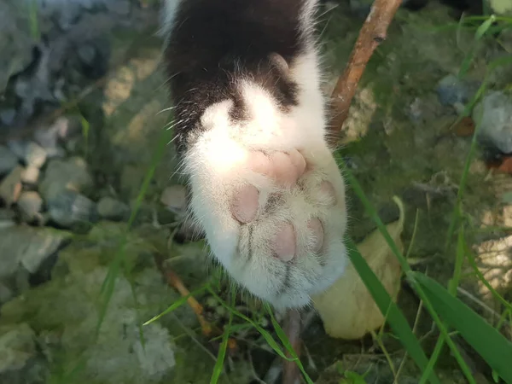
the rock near (65, 177) or the dry brown leaf near (354, 294) farther away - The rock.
sensor-to-green grass blade near (253, 324) distance - 0.23 meters.
straight-line distance the rock near (65, 177) to the dry brown leaf near (354, 294) - 0.13 meters.
the dry twig near (184, 293) observed depth - 0.26 meters.
point (20, 221) depth value - 0.29 meters.
point (410, 49) distance from viewpoint - 0.31 meters.
